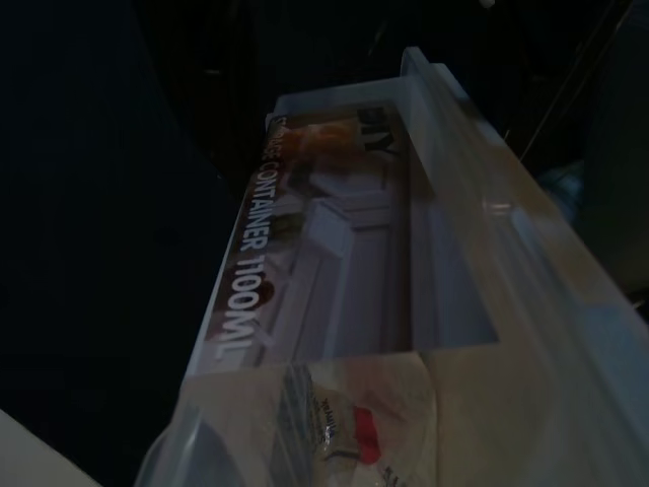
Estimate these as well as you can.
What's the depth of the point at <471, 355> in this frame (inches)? The point at <471, 355> sits about 3.5 in away.
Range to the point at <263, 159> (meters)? I'd estimate 0.094 m.
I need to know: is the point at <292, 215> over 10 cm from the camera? Nope
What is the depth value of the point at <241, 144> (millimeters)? The depth is 89 mm.
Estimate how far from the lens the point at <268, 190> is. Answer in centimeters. Depth: 8.6 cm.
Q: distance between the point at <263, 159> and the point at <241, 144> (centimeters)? 0.7 cm or so.
